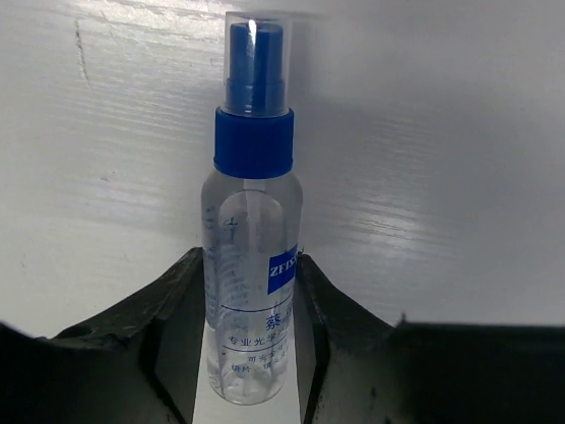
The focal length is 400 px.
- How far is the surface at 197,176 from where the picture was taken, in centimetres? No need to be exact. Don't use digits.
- Fifteen centimetres
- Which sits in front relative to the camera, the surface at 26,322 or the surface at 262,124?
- The surface at 262,124
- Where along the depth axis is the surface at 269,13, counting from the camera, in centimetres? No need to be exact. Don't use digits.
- Twelve centimetres
